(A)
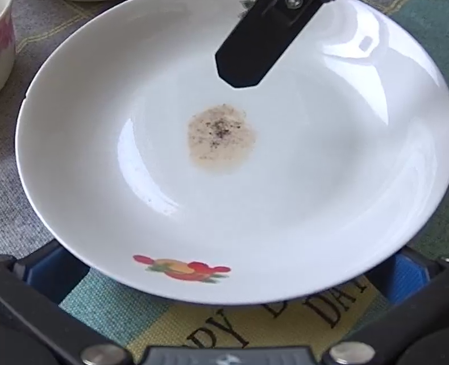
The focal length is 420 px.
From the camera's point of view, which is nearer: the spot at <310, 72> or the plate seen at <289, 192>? Going with the plate seen at <289, 192>.
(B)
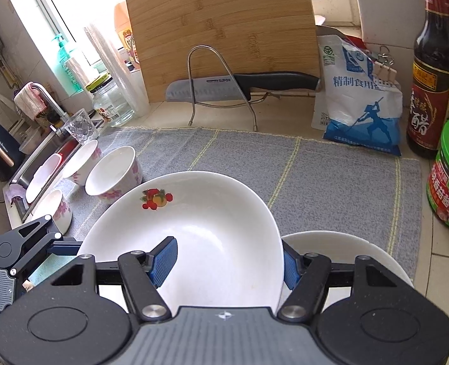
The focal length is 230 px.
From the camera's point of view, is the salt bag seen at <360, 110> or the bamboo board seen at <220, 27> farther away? The bamboo board is further away.
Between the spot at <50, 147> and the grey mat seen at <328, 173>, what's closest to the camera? The nearer one is the grey mat seen at <328, 173>.
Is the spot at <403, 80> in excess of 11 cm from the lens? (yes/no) yes
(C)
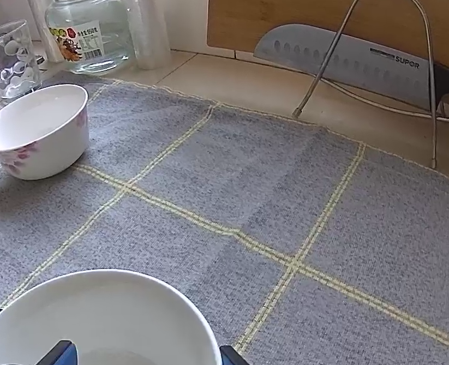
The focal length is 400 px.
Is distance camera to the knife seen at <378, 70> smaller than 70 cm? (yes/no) yes
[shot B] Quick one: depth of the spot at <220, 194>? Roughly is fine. The spot at <220, 194> sits about 17 cm away.
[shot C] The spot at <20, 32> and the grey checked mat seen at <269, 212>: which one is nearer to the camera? The grey checked mat seen at <269, 212> is closer.
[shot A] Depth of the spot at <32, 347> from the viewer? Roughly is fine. Somewhere near 6 cm.
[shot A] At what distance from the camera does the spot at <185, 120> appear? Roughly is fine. The depth is 19 cm.
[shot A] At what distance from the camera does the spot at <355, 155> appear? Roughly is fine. Around 17 cm.
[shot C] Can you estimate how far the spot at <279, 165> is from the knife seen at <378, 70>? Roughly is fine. Estimated: 13 cm.
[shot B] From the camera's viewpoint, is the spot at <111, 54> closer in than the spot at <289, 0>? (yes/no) no
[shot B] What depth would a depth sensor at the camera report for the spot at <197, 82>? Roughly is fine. I'd say 39 cm.
